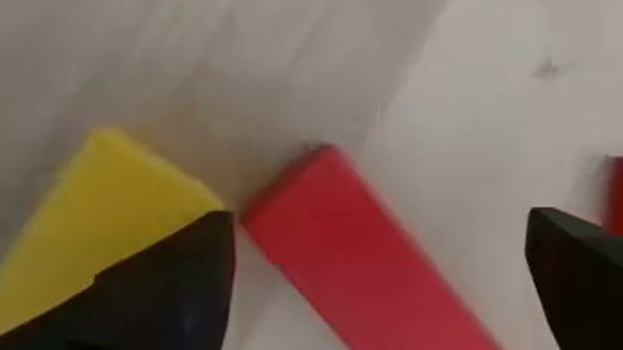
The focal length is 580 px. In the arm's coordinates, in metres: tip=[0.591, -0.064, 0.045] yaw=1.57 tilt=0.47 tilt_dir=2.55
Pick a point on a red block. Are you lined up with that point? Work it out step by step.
Red block: at (341, 247)
Where the gripper would land: (334, 213)
Offset right in the picture ≈ 0.002 m
Offset up in the picture ≈ -0.009 m
Picture right, in the arm's axes = (cos(yaw), sin(yaw)) = (cos(1.57), sin(1.57)) = (0.001, 1.000)
Picture up, in the arm's axes = (-sin(yaw), cos(yaw)) = (-1.000, 0.001)
Move = offset right · picture right + offset up · picture up = 0.002 · (0.001, 1.000) + (-0.009) · (-1.000, 0.001) = (0.009, 0.002) m
Target = tip + move = (0.591, -0.064) + (0.009, 0.002) = (0.600, -0.062) m
Length of the move = √(0.009² + 0.002²) = 0.009 m
Lined up (within 0.02 m)? 0.009 < 0.02, so yes
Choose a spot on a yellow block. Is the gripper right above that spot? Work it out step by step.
Yellow block: at (127, 199)
Where the gripper would land: (334, 213)
Offset right in the picture ≈ -0.046 m
Offset up in the picture ≈ 0.006 m
Picture right, in the arm's axes = (cos(yaw), sin(yaw)) = (cos(1.57), sin(1.57)) = (0.001, 1.000)
Picture up, in the arm's axes = (-sin(yaw), cos(yaw)) = (-1.000, 0.001)
Move = offset right · picture right + offset up · picture up = -0.046 · (0.001, 1.000) + 0.006 · (-1.000, 0.001) = (-0.006, -0.046) m
Target = tip + move = (0.591, -0.064) + (-0.006, -0.046) = (0.585, -0.110) m
Length of the move = √((-0.006)² + (-0.046)²) = 0.046 m
Lined up (within 0.02 m)? 0.046 ≥ 0.02, so no
